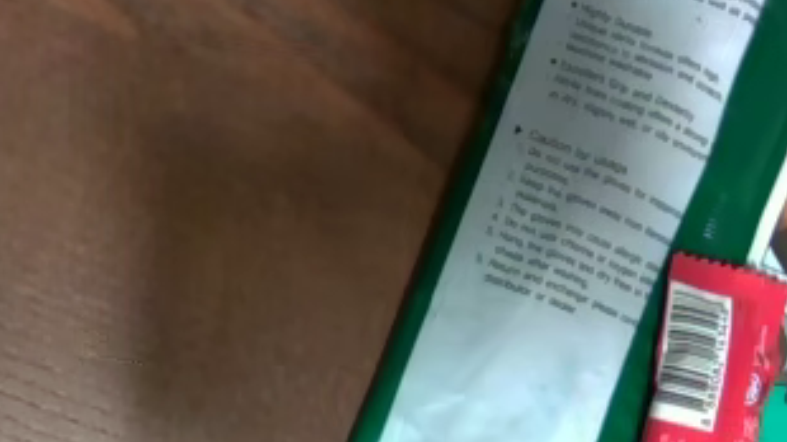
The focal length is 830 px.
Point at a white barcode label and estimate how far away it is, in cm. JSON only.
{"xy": [696, 308], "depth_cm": 19.5}
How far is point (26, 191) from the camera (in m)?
0.190
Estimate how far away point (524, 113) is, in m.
0.194
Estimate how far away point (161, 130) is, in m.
0.194
